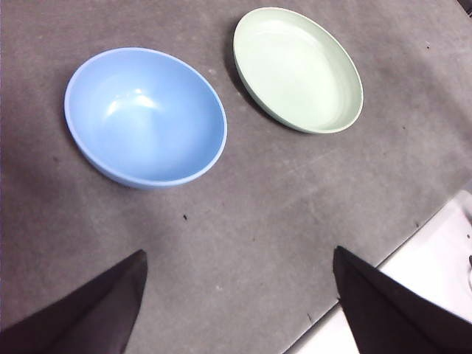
How far is the green plate near (x=298, y=67) beyond where the jaws currently end, along the gripper axis? -> approximately 396 mm
How far is the blue bowl near (x=145, y=116) beyond where the jaws currently end, along the gripper axis? -> approximately 234 mm
I need to center on the green plate near (x=298, y=67). Shift left or right? -> right
Identify whether the end effector should move up or down in the wrist image to point at the green plate near (x=298, y=67). -> up
